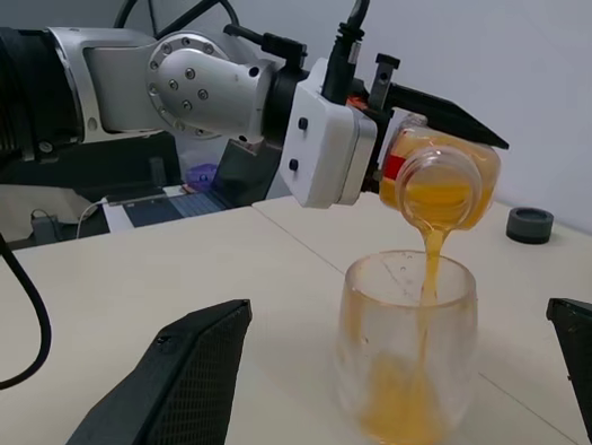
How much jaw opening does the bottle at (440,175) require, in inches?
2.2 in
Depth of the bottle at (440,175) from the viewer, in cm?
20.1 cm
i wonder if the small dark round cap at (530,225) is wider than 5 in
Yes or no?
No
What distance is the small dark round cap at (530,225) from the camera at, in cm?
64.0 cm
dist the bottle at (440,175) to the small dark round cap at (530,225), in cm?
48.9 cm
